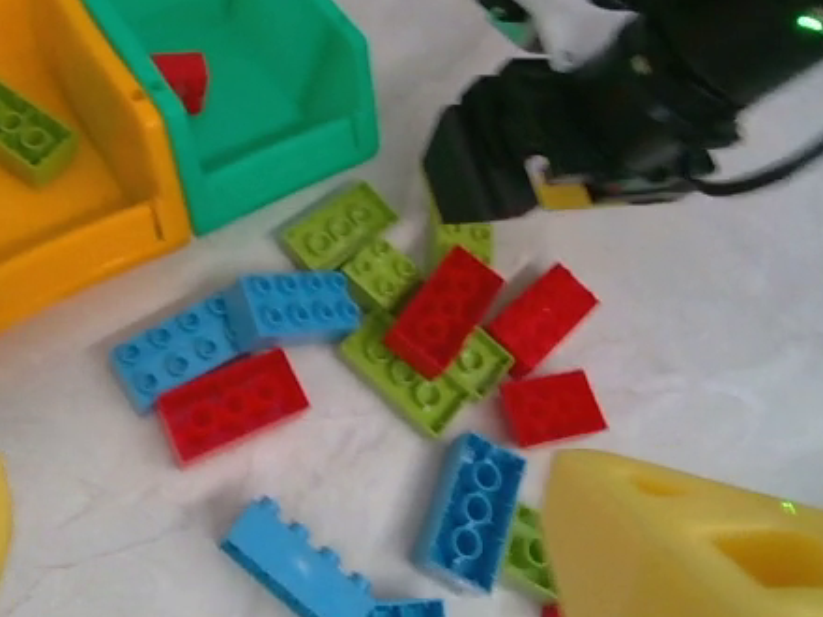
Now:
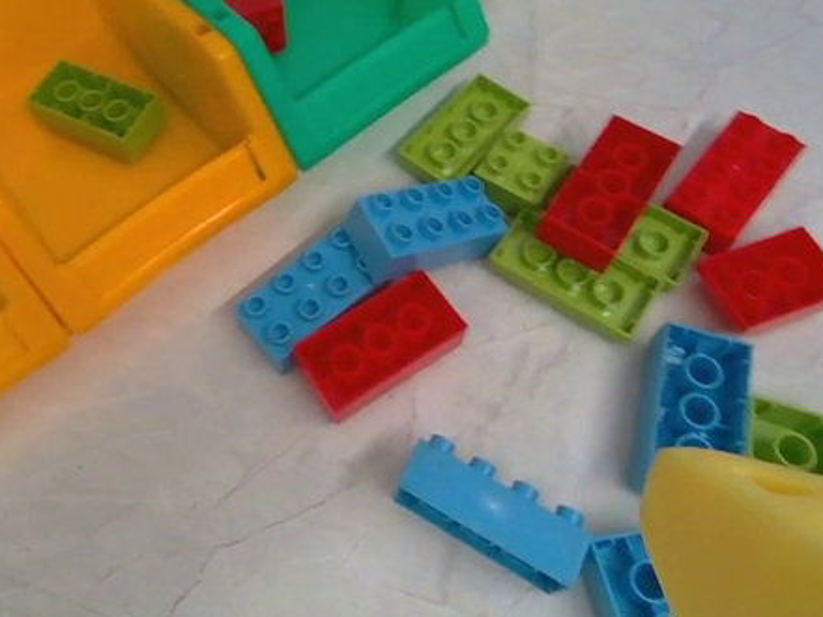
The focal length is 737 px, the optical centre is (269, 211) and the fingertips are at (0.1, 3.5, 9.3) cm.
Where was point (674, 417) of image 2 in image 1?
[457, 510]
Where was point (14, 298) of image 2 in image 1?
out of view
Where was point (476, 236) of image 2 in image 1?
[332, 327]
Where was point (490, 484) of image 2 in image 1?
[302, 546]
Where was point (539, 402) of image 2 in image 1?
[354, 479]
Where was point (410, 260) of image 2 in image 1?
[274, 340]
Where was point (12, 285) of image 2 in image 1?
out of view
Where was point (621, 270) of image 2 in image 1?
[443, 378]
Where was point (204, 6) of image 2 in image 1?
[142, 73]
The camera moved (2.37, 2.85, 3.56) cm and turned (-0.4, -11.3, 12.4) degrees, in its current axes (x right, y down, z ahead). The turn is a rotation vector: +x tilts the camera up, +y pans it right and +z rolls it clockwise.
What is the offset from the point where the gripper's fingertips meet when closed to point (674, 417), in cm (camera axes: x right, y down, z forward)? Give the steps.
In image 1: (457, 510)
Lens distortion: small
Without the rotation = (457, 510) rotated by (0.4, 11.3, -12.4) degrees = (687, 461)
Shift in y = 461 - 417 = 44 px
Pixels from centre = 461 - 211 = 250 px
Depth = (focal length * move down - pixels from centre * move ahead) / shift = (737 * 2.85 - 250 * 3.56) / 44 = (2100.45 - 890) / 44 = 1210.45 / 44 = 27.5 cm
Right of the camera ~ 15.3 cm
Down from the camera ~ 7.8 cm
Offset = (right, down, depth) - fingertips = (15.3, 7.8, 27.5) - (0.1, 3.5, 9.3) = (15.2, 4.3, 18.2) cm
Is that point where the fingertips would close? no
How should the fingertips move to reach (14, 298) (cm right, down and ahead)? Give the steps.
In image 1: out of view, so can't triangulate
Depth by eye ~ 28.7 cm
Right of the camera = (x - centre x) * depth / focal length = (14 - 269) * 28.7 / 737 = -9.9 cm
Down from the camera = (y - centre y) * depth / focal length = (298 - 211) * 28.7 / 737 = 3.4 cm
Offset = (right, down, depth) - fingertips = (-9.9, 3.4, 28.7) - (0.1, 3.5, 9.3) = (-10.0, -0.1, 19.4) cm
Is that point where the fingertips would close? no
